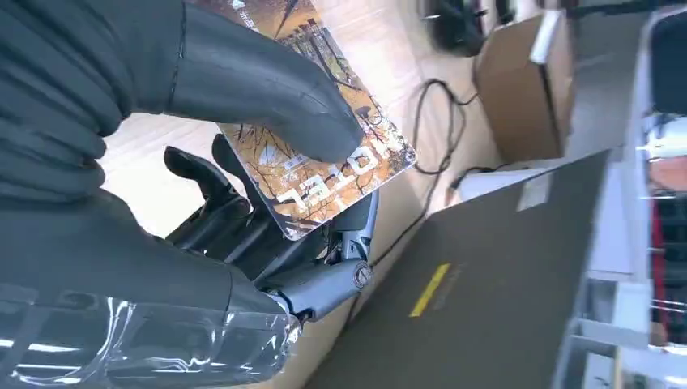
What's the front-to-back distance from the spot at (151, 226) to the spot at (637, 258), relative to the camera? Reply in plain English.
The spot at (637, 258) sits 24.8 cm further back.
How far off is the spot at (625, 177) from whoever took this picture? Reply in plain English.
Somewhere near 46.5 cm.
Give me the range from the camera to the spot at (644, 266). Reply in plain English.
Estimated at 51.1 cm.
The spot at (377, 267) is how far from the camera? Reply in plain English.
Somewhere near 46.1 cm.
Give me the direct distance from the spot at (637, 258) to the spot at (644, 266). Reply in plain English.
Best guess: 1.9 cm.
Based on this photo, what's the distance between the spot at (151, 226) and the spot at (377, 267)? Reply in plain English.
Roughly 28.4 cm.
